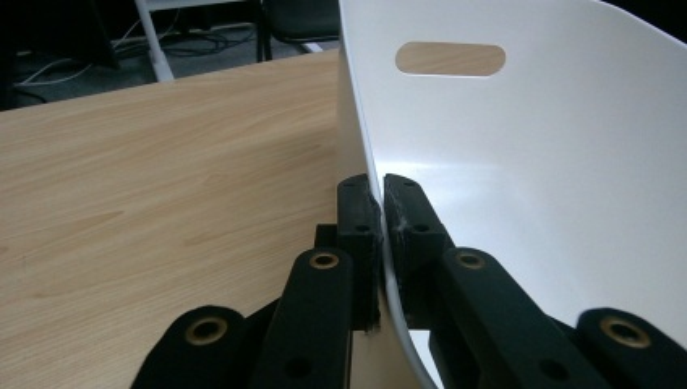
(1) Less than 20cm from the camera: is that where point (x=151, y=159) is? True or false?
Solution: false
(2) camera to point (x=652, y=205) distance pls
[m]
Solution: roughly 0.203m
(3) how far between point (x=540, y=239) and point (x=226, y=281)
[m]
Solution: roughly 0.229m
